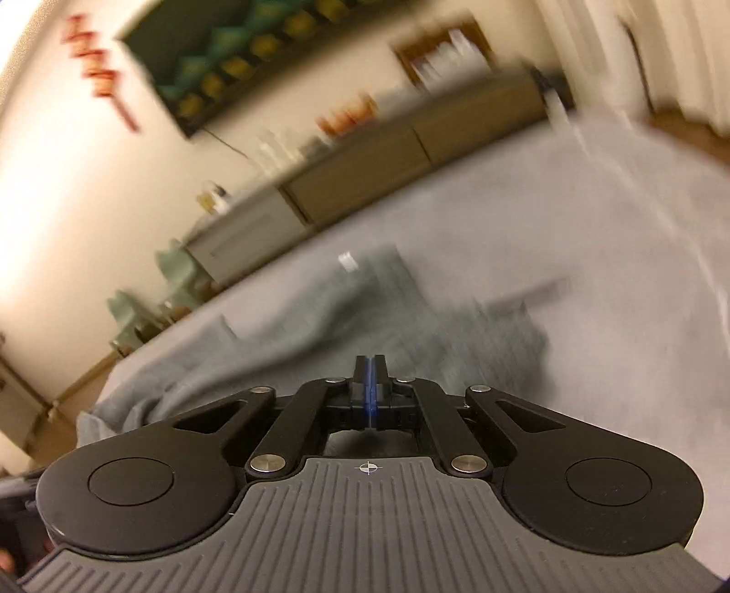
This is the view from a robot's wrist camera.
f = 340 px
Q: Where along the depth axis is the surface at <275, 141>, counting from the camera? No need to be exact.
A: 156 cm.
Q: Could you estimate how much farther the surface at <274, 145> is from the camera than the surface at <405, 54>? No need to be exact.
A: 29 cm.
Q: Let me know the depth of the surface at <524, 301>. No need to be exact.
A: 25 cm.
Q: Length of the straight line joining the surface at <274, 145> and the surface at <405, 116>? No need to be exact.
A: 75 cm.
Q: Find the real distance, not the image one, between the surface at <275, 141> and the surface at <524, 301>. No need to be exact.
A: 166 cm.
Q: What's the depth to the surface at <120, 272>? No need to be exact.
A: 200 cm.
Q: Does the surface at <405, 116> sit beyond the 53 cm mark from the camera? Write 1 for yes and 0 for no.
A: 1
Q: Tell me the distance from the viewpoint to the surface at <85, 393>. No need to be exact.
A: 267 cm.
